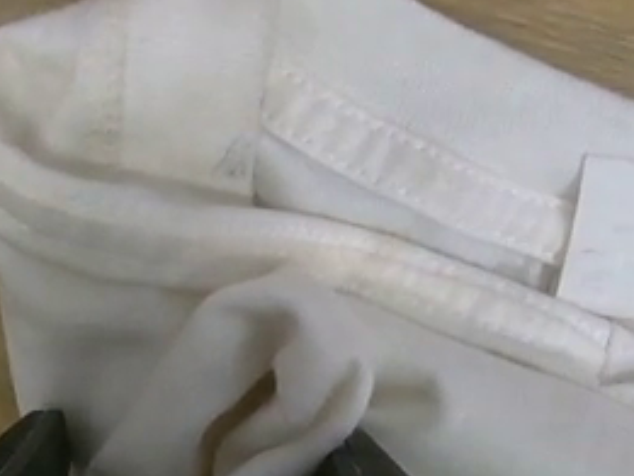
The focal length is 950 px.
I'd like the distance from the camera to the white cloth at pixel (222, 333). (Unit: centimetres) About 14.1 centimetres.
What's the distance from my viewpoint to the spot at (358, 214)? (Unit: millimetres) About 148 millimetres.
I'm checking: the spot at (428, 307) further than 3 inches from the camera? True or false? True.
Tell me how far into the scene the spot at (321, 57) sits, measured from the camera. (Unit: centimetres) About 14.4 centimetres.
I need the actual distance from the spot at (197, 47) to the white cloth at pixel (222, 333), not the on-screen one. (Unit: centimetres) About 4.2 centimetres.
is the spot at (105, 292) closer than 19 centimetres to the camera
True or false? True.
